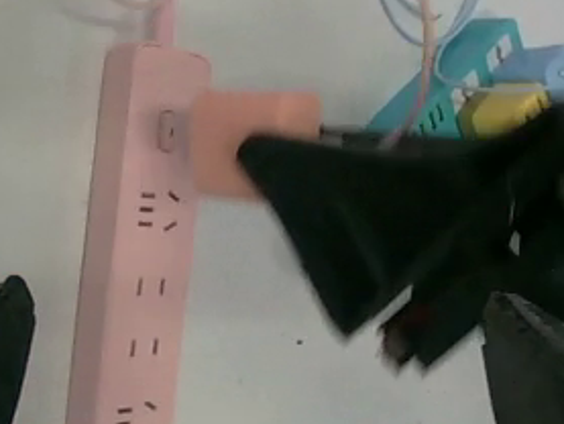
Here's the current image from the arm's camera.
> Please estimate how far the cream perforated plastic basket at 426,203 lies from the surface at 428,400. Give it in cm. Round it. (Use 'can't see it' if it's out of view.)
can't see it
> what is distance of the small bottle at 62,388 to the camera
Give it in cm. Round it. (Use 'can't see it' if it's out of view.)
can't see it
